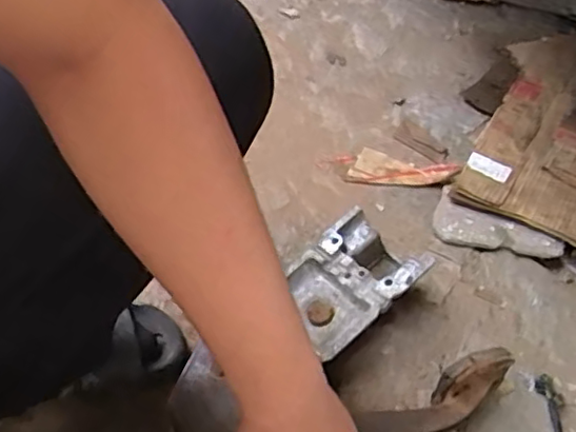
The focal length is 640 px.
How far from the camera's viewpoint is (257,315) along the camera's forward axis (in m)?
0.382

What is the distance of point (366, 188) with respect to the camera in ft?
3.289

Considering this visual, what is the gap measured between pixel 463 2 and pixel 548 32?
19.6 centimetres

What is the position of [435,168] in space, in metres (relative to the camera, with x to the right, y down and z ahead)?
(0.231, -0.075, 1.007)

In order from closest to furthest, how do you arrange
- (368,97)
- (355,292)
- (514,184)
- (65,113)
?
(65,113), (355,292), (514,184), (368,97)

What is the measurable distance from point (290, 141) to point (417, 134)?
0.215 m

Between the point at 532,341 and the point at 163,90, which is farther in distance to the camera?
the point at 532,341

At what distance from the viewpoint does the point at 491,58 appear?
4.028ft

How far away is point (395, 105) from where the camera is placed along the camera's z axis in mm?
1139

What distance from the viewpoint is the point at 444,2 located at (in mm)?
1369

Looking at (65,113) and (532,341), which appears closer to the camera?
(65,113)

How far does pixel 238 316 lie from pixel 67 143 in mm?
137

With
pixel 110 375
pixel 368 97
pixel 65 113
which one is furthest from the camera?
pixel 368 97

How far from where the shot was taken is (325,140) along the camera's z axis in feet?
3.532

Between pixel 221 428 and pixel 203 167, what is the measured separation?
15.46 inches

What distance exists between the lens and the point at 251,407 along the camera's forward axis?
0.400 m

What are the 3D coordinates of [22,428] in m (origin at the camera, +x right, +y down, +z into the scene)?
(-0.285, 0.228, 0.688)

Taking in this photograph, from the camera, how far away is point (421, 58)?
1241 mm

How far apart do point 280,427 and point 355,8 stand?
1115 millimetres

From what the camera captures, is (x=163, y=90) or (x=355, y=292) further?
(x=355, y=292)

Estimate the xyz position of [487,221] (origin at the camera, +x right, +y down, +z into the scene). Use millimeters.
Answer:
(285, 8, 920)

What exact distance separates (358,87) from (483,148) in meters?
0.269

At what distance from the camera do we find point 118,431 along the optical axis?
699 millimetres
